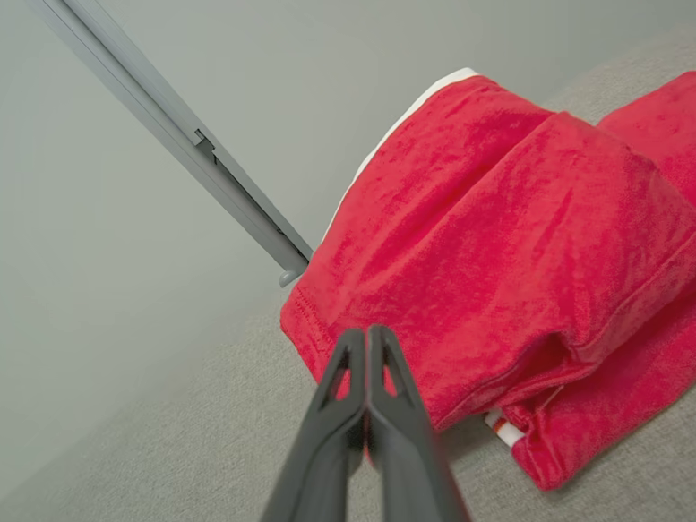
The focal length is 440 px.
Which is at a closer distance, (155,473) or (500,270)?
(500,270)

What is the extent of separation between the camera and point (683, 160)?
0.194 m

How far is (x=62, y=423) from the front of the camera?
904 millimetres

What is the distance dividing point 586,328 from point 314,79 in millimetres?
662

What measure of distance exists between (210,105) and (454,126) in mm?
589

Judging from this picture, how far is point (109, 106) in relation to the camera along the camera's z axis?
0.707 metres

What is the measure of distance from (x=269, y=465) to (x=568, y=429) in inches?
6.14

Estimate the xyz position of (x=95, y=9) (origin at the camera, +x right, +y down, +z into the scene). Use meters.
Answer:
(-0.349, -0.348, 0.651)

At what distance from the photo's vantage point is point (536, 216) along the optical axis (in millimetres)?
190

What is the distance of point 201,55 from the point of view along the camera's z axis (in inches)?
27.34

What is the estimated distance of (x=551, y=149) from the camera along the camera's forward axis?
194mm

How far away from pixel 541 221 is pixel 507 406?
0.078 metres

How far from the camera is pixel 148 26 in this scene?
0.672 metres

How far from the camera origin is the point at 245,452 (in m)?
0.258

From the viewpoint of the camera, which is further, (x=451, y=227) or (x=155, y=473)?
(x=155, y=473)

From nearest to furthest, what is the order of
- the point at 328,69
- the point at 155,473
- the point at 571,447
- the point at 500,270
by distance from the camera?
the point at 571,447
the point at 500,270
the point at 155,473
the point at 328,69

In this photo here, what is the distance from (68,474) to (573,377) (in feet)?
1.560

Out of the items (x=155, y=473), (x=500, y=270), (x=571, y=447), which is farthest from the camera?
(x=155, y=473)

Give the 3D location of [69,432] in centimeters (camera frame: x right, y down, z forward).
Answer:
(-58.0, 35.8, 91.0)

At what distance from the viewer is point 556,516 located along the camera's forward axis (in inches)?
5.33

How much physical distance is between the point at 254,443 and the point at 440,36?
68.5cm

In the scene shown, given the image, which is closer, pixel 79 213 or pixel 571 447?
pixel 571 447

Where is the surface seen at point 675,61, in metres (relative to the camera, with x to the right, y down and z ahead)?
(0.246, -0.150, 0.335)
